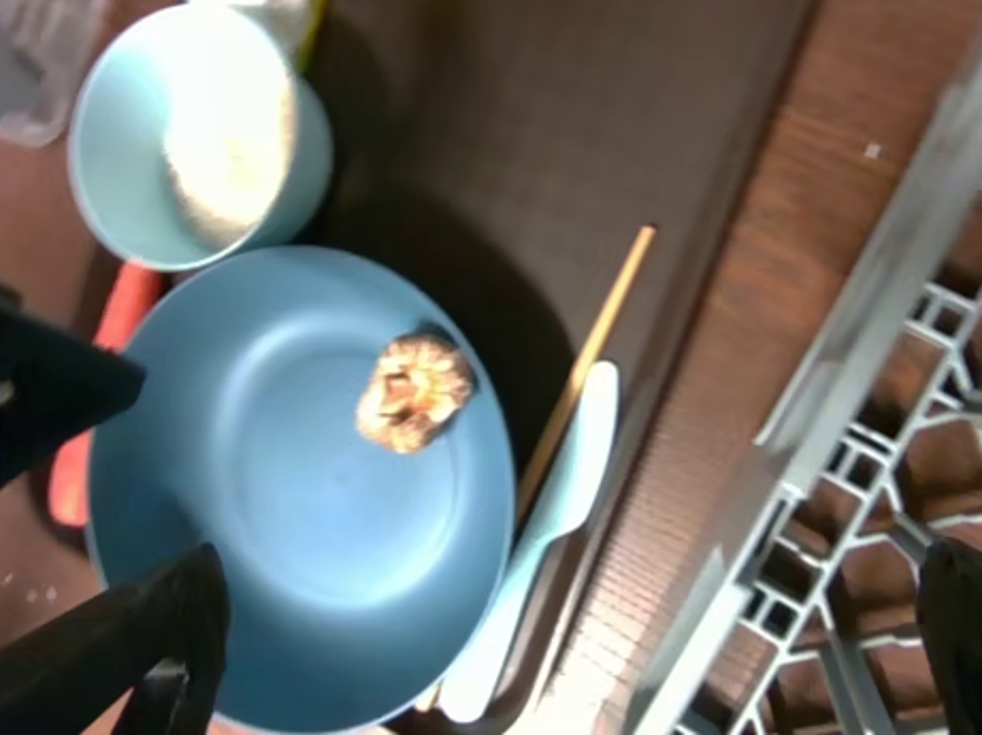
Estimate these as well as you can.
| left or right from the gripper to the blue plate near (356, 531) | Left |
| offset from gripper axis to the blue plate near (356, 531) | Left 10.6 cm, down 14.3 cm |
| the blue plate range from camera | 32.5 cm |
